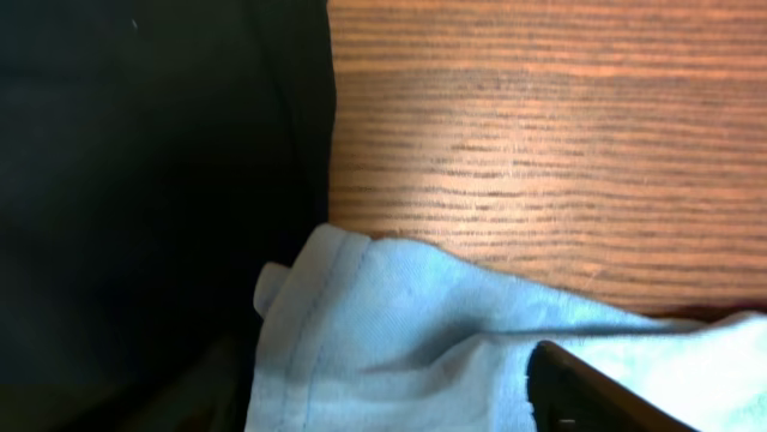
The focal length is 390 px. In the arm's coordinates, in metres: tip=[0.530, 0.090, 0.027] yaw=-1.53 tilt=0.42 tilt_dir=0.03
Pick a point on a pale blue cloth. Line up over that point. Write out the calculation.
Pale blue cloth: at (403, 330)
Spot straight below the gripper: (381, 335)
Error right in the image: about 0.006 m
Error up in the image: about 0.001 m
Image right, in the arm's axes = (cos(yaw), sin(yaw)) = (cos(-1.53), sin(-1.53)) = (0.041, -0.999)
Image up, in the arm's axes = (-sin(yaw), cos(yaw)) = (0.999, 0.041)
Move = error right * image right + error up * image up = 0.006 * (0.041, -0.999) + 0.001 * (0.999, 0.041) = (0.001, -0.006) m
New position = tip + move = (0.530, 0.090) + (0.001, -0.006) = (0.531, 0.084) m
Length of the move = sqrt(0.001^2 + (-0.006)^2) = 0.006 m
Lined up before the move (within 0.02 m)? 0.006 < 0.02, so yes
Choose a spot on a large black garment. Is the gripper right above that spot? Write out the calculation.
Large black garment: at (169, 94)
Spot straight below the gripper: (381, 335)
Error right in the image: about -0.062 m
Error up in the image: about 0.068 m
Image right, in the arm's axes = (cos(yaw), sin(yaw)) = (cos(-1.53), sin(-1.53)) = (0.041, -0.999)
Image up, in the arm's axes = (-sin(yaw), cos(yaw)) = (0.999, 0.041)
Move = error right * image right + error up * image up = -0.062 * (0.041, -0.999) + 0.068 * (0.999, 0.041) = (0.065, 0.065) m
New position = tip + move = (0.530, 0.090) + (0.065, 0.065) = (0.595, 0.155) m
Length of the move = sqrt(0.065^2 + 0.065^2) = 0.092 m
Lined up (within 0.02 m)? 0.092 >= 0.02, so no
